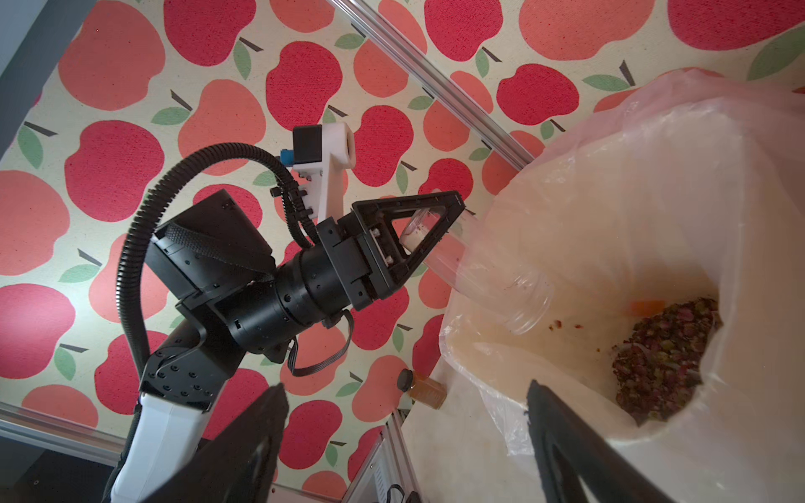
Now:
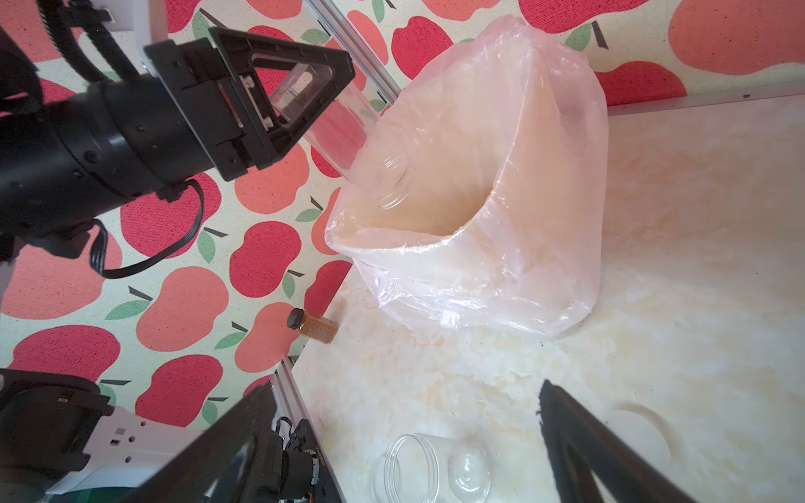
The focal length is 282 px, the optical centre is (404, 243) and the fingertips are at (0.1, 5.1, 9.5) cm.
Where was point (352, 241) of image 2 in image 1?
[470, 360]
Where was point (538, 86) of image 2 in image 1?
[765, 200]
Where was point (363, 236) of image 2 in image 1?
[483, 354]
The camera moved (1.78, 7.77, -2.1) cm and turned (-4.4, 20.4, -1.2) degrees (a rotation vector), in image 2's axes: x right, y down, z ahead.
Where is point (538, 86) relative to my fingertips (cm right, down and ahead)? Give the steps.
In image 1: (765, 200)
Lens distortion: small, but non-square pixels can throw off triangulation
Depth by eye ≈ 20.5 cm
Right of the camera ≈ 9.7 cm
Down from the camera ≈ -10.6 cm
Offset = (right, down, depth) − fingertips = (9.7, -10.6, 20.5) − (0.1, 5.1, 9.5) = (9.6, -15.7, 11.0) cm
Is that point where the fingertips would close? no
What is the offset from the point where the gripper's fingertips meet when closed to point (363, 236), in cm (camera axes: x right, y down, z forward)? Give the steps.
In image 1: (483, 354)
Lens distortion: small
Corrected for the turn = (483, 354) rotated by (4.4, -20.4, 1.2) degrees = (378, 327)
Shift in y = 327 − 236 = 91 px
Pixels from centre = 327 − 243 = 84 px
Depth = (focal length × move down − pixels from centre × move ahead) / shift = (282 × 7.77 − 84 × (-2.1)) / 91 = (2191.14 − (-176.4)) / 91 = 2367.54 / 91 = 26.0 cm
Right of the camera = (x − centre x) × depth / focal length = (363 − 404) × 26.0 / 282 = -3.8 cm
Down from the camera = (y − centre y) × depth / focal length = (236 − 243) × 26.0 / 282 = -0.6 cm
Offset = (right, down, depth) − fingertips = (-3.8, -0.6, 26.0) − (0.1, 5.1, 9.5) = (-3.9, -5.7, 16.5) cm
Is that point where the fingertips would close? no
